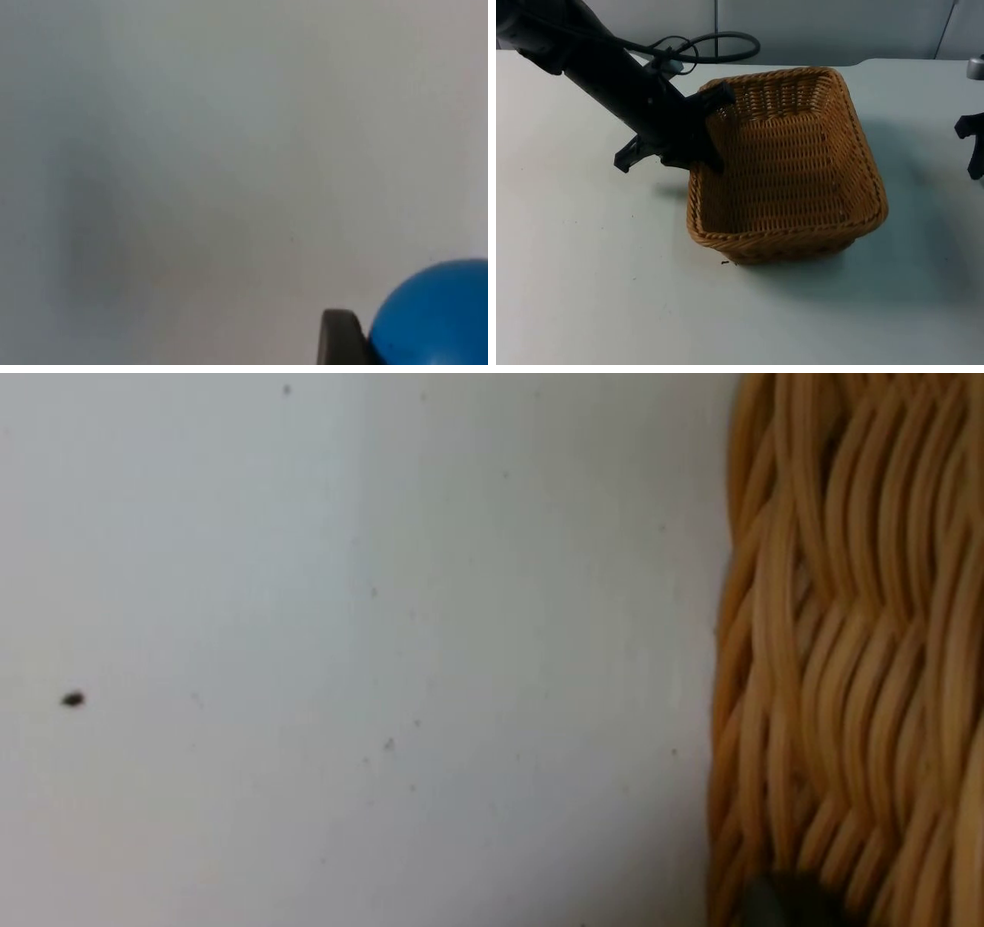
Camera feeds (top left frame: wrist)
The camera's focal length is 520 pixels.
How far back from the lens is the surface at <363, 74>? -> 0.137 meters from the camera.
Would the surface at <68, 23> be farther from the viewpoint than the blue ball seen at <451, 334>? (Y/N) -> Y
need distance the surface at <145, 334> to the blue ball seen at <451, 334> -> The distance is about 0.095 meters.
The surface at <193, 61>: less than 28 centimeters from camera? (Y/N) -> Y
